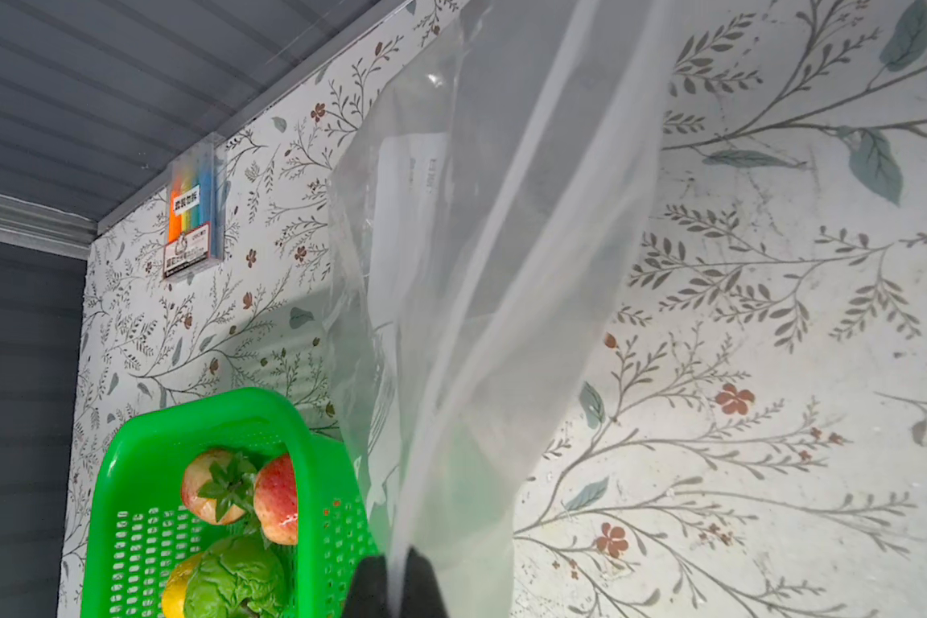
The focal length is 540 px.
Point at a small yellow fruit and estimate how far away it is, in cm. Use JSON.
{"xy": [170, 605], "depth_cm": 41.8}
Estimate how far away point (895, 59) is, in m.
0.239
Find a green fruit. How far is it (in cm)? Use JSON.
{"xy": [234, 599], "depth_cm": 37.0}
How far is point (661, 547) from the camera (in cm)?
26.4
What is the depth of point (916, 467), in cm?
21.2
